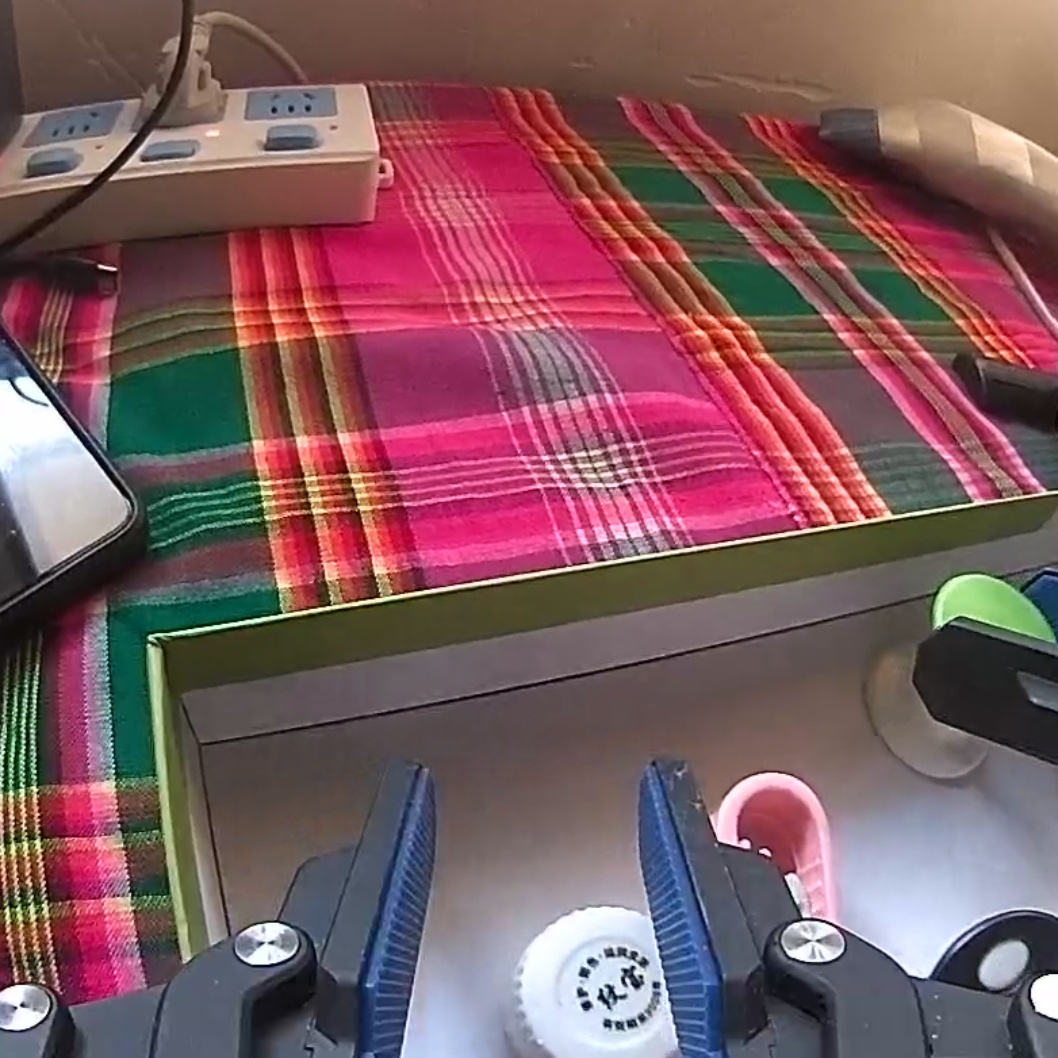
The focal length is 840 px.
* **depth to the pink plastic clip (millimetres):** 135
